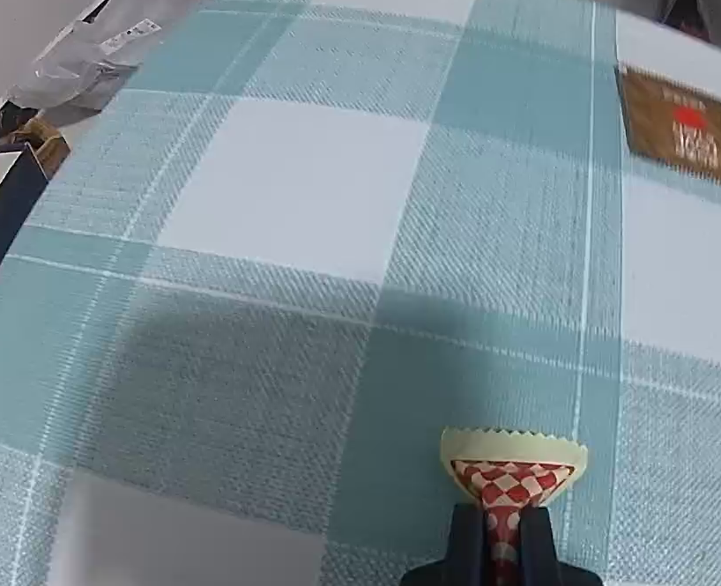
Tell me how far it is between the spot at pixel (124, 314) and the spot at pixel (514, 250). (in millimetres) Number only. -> 120
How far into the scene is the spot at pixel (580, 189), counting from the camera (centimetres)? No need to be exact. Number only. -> 18
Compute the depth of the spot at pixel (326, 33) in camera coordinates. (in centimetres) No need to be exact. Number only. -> 22
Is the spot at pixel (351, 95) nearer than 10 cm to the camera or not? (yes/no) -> no
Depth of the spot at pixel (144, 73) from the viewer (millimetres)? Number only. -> 212
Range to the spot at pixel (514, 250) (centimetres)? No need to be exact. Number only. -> 16
